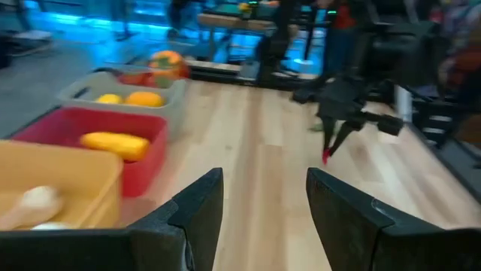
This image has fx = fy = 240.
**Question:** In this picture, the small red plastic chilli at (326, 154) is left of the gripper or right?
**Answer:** right

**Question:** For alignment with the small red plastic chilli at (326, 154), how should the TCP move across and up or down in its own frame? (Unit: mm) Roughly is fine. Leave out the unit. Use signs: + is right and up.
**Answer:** 140, -123

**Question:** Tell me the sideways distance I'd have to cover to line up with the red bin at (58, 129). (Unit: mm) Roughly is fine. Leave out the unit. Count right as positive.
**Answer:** -313

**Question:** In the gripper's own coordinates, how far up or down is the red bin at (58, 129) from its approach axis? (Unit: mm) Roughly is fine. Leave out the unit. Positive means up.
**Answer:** -66

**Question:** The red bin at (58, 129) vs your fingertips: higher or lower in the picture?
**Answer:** higher

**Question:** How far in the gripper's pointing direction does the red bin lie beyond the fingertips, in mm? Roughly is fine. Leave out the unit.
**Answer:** 279

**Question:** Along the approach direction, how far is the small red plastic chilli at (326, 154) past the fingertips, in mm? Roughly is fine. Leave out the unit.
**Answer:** 307

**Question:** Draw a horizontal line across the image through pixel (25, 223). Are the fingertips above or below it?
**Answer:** above

